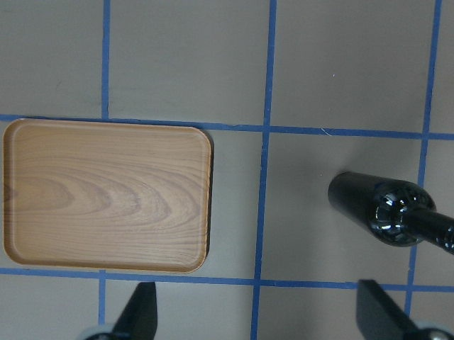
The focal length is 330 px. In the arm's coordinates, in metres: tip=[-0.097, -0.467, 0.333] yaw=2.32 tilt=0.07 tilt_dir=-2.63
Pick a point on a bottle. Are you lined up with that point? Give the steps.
Bottle: at (394, 209)
Spot straight below the gripper: (235, 198)
Gap right in the image ≈ 0.160 m
Gap up in the image ≈ 0.007 m (measured parallel to the ground, though from here the point appears below the landing spot)
Image right, in the arm's axes = (cos(yaw), sin(yaw)) = (cos(2.32), sin(2.32)) = (-0.681, 0.732)
Image up, in the arm's axes = (-sin(yaw), cos(yaw)) = (-0.732, -0.681)
Move = gap right × image right + gap up × image up = 0.160 × (-0.681, 0.732) + 0.007 × (-0.732, -0.681) = (-0.114, 0.112) m
Goal = tip + move = (-0.097, -0.467) + (-0.114, 0.112) = (-0.211, -0.355) m
Length of the move = √((-0.114)² + 0.112²) = 0.160 m
Lined up (within 0.02 m)? 0.160 ≥ 0.02, so no
